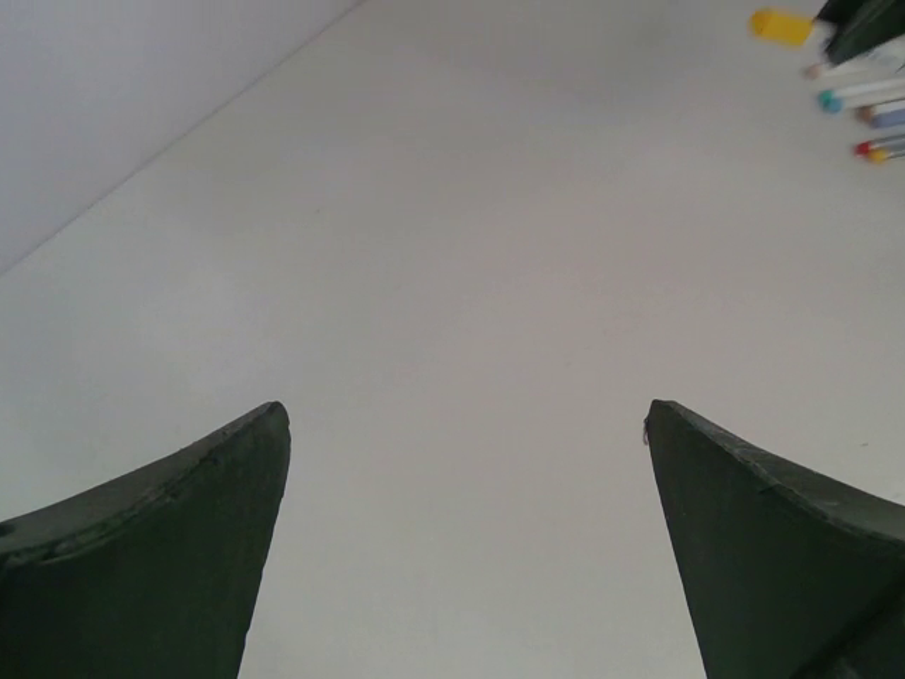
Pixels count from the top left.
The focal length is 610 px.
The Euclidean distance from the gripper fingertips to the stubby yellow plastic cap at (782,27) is 23.8 cm.
